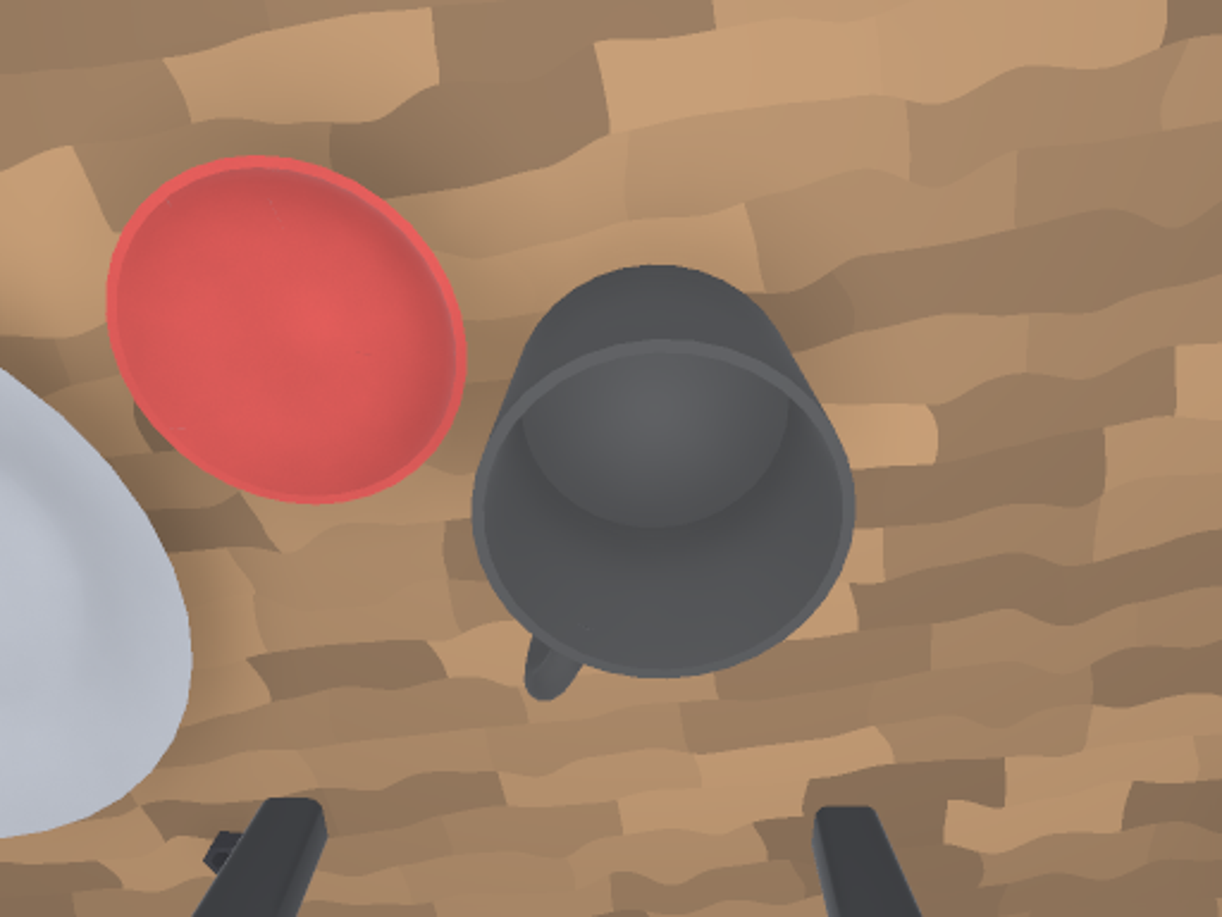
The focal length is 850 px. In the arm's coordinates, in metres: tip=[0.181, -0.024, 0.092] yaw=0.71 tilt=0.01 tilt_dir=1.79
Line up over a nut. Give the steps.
Nut: pixel (220, 848)
Going straight down, the gripper lands at: (600, 430)
Error right in the image ≈ -0.158 m
Error up in the image ≈ -0.186 m
Image right, in the arm's axes = (cos(yaw), sin(yaw)) = (cos(0.71), sin(0.71)) = (0.758, 0.652)
Image up, in the arm's axes = (-sin(yaw), cos(yaw)) = (-0.652, 0.758)
Move = error right * image right + error up * image up = -0.158 * (0.758, 0.652) + (-0.186) * (-0.652, 0.758) = (0.002, -0.244) m
Goal = tip + move = (0.181, -0.024) + (0.002, -0.244) = (0.183, -0.268) m
Length of the move = sqrt(0.002^2 + (-0.244)^2) = 0.244 m
Lined up to begin with (within 0.02 m)? 0.244 >= 0.02, so no
